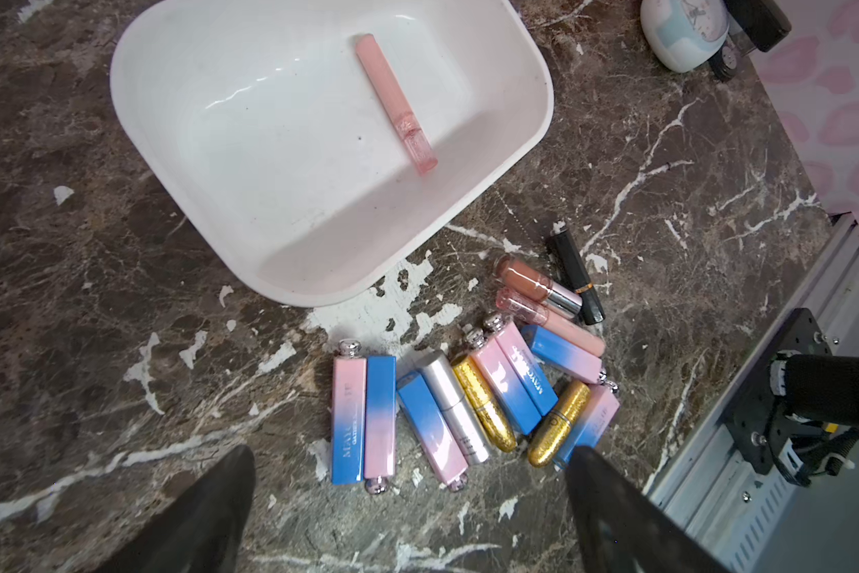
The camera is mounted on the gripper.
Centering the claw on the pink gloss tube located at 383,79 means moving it 2 cm to the left and 9 cm up.
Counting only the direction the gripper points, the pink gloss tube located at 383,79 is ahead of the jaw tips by 22 cm.
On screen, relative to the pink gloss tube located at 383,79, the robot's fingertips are lower.
